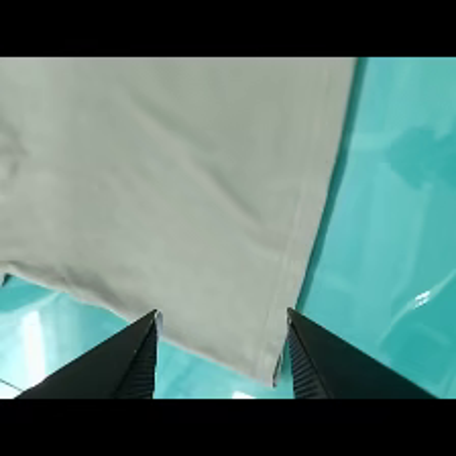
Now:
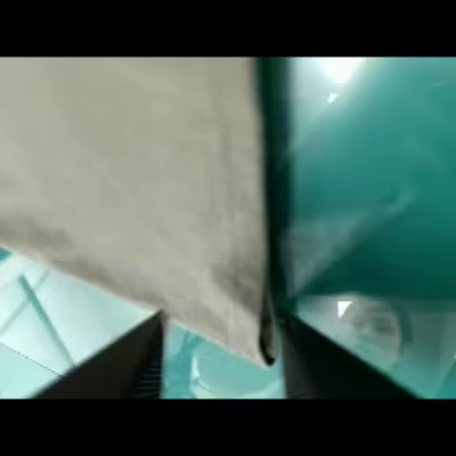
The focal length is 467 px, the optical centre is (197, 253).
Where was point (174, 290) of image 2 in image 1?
[219, 345]
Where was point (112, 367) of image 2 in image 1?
on the gripper
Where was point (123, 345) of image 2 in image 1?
on the gripper
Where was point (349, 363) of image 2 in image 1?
on the gripper
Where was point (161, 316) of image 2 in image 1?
on the gripper
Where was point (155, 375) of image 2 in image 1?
on the gripper
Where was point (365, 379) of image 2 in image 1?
on the gripper
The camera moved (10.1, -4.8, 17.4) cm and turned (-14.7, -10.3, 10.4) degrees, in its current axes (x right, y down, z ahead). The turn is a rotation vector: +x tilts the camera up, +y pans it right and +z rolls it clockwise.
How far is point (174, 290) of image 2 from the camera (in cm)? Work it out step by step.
In image 1: (219, 345)
Lens distortion: small
Corrected for the turn = (219, 345) rotated by (14.7, 10.3, -10.4) degrees = (309, 212)
Disparity in x = 309 - 174 = 135 px
Pixels from centre = 309 - 197 = 112 px
Depth = (focal length × move right - pixels from centre × move ahead) / disparity = (467 × 10.1 - 112 × 17.4) / 135 = (4716.7 - 1948.8) / 135 = 2767.9 / 135 = 20.5 cm
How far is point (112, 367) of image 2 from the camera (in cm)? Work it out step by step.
In image 1: it moves with the camera, so can't triangulate
Depth ≈ 12.2 cm
